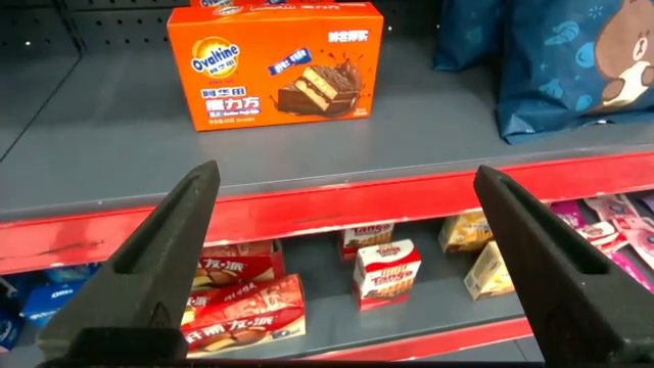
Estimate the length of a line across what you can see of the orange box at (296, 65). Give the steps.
Actual size ≈ 17.9 cm
Edges: (179, 69), (377, 63)
Size in the image = √((377 − 179)² + (69 − 63)²) = 198 px
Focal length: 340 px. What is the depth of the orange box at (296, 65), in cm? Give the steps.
Depth = focal length × actual size ÷ size in the image = 340 × 17.9 ÷ 198 = 30.7 cm
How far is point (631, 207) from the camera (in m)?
0.706
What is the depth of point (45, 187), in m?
0.275
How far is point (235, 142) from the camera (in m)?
0.322
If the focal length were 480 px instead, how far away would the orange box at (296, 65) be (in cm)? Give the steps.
Depth = focal length × actual size ÷ size in the image = 480 × 17.9 ÷ 198 = 43.4 cm
